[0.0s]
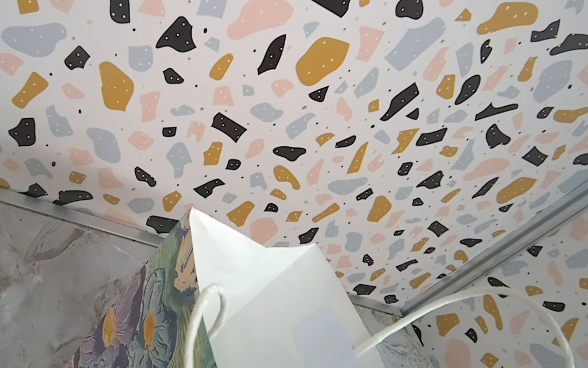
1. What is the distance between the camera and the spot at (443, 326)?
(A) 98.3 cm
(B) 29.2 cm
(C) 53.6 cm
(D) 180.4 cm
(A)
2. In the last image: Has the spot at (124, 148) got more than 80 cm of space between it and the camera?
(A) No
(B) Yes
(A)
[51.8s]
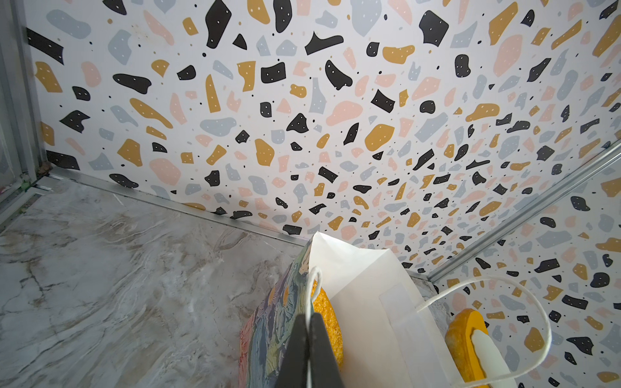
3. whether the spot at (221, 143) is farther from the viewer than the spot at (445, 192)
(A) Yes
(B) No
(B)
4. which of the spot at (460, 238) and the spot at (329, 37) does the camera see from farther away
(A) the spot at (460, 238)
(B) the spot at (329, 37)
(A)
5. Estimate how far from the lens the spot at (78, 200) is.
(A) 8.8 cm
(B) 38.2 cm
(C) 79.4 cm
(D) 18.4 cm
(B)
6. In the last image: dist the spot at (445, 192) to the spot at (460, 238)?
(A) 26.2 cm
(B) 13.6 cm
(A)
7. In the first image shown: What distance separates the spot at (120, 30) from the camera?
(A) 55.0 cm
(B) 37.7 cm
(B)
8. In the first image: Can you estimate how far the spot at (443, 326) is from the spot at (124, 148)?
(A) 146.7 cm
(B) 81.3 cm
(B)
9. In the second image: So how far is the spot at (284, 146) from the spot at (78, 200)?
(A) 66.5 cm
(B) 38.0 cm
(B)
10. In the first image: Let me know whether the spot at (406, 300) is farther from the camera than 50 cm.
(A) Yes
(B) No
(A)
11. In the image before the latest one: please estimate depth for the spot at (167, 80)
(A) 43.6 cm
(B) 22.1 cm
(A)
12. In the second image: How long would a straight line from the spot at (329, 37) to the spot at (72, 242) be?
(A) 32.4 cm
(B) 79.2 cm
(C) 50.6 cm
(C)
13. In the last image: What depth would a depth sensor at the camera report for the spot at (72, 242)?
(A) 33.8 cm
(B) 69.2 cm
(A)
